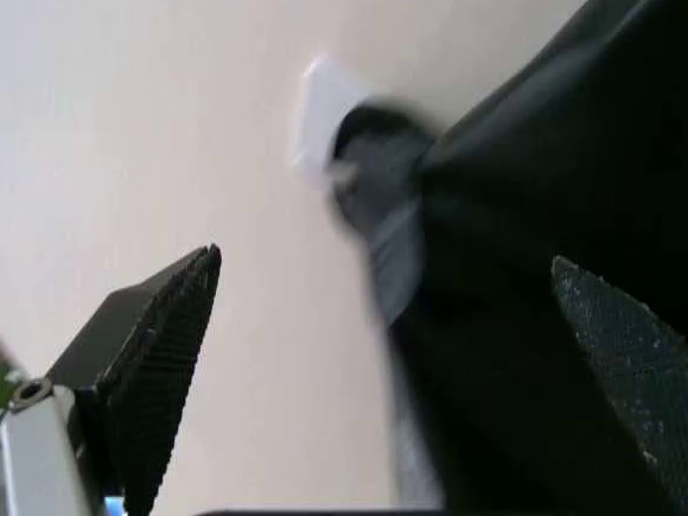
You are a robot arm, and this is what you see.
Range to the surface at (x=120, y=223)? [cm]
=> Estimated at 34 cm.
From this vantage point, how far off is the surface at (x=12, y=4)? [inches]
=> 13 in or so.
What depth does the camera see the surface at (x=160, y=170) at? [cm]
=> Roughly 29 cm.
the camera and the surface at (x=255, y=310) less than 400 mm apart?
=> Yep.
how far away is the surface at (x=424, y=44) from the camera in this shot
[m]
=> I'd estimate 0.17 m.
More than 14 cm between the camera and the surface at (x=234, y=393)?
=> Yep.
